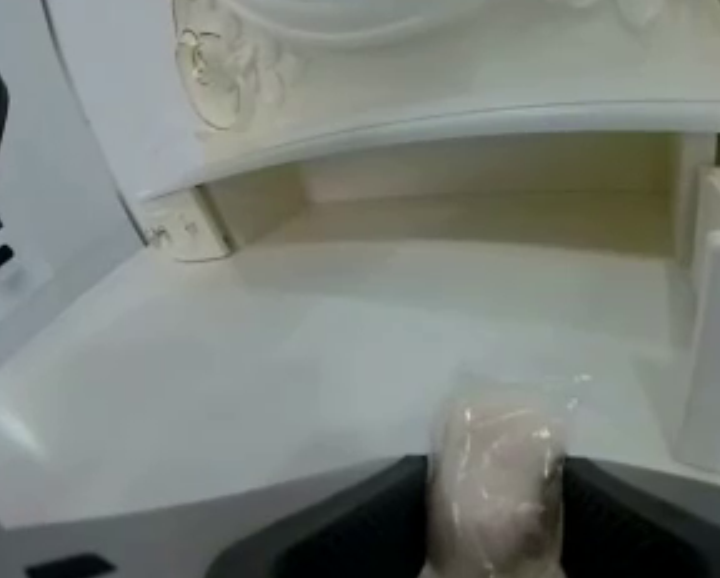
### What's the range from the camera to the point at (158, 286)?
407 millimeters

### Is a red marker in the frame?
no

